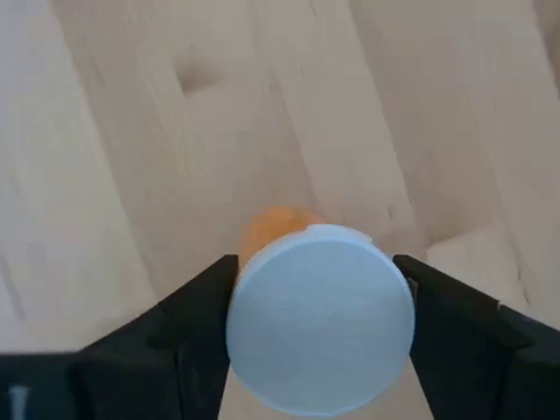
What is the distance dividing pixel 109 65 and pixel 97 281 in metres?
0.11

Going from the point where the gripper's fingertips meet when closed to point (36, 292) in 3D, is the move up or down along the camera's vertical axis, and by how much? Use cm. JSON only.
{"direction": "down", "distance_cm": 2.4}

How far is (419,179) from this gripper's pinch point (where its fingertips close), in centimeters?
10.7

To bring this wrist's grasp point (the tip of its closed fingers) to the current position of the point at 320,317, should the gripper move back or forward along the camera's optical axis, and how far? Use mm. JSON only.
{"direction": "back", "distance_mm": 25}

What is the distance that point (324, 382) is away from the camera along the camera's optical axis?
0.281ft

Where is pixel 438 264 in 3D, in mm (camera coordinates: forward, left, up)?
(194, -83, -28)

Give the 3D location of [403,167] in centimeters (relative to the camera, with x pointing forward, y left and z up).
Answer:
(19.2, -6.3, 2.2)

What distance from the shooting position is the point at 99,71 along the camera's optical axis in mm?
190

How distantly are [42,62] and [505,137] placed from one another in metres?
0.24

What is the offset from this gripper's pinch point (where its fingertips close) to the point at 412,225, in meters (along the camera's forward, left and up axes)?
(0.084, -0.055, 0.010)

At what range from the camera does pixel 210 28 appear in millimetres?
189

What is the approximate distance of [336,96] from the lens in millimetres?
190

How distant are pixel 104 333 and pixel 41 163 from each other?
9.2cm

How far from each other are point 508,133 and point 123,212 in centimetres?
20.2

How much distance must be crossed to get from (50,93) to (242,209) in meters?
0.11

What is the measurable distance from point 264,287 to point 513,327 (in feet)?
0.16

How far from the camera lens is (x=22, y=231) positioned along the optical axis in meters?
0.19

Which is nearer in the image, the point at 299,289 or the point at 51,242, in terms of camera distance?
the point at 299,289

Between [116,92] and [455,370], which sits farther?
[116,92]

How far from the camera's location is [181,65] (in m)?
0.19

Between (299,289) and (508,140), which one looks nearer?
(299,289)

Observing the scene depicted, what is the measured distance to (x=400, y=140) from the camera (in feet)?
0.63

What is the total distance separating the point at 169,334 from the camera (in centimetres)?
6.3

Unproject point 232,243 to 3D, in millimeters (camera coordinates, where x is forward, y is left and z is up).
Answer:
(194, 24, -17)

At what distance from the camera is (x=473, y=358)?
7.0 centimetres
